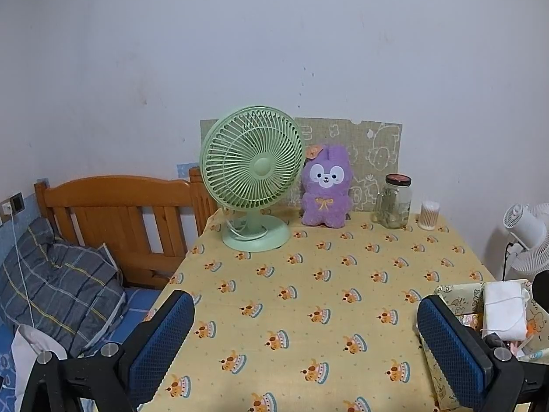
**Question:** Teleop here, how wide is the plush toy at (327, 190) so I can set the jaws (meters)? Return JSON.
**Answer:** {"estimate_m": 0.128}

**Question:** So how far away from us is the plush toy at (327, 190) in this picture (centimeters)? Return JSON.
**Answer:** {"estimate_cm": 70.0}

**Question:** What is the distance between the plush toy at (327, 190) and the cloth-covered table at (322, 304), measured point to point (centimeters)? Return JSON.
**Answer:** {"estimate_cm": 33.1}

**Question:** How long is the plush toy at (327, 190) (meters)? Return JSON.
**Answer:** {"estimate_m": 0.224}

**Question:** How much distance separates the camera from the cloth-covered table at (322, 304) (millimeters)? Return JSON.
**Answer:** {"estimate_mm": 456}

